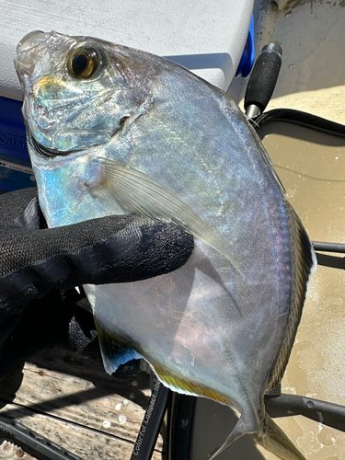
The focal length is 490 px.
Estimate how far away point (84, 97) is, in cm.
28.1
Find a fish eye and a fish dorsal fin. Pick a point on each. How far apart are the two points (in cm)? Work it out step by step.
Fish eye: at (84, 62), depth ≈ 28.1 cm
Fish dorsal fin: at (298, 289), depth ≈ 28.3 cm
Difference in the image plane ≈ 17.8 cm
Depth difference = 28.3 − 28.1 = 0.2 cm
Total distance = √(difference in the image plane² + depth difference²) = √(17.8² + 0.2²) = 17.8 cm
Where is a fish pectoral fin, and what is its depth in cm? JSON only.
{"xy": [158, 203], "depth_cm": 26.7}
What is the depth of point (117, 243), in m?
0.261
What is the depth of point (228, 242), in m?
0.267
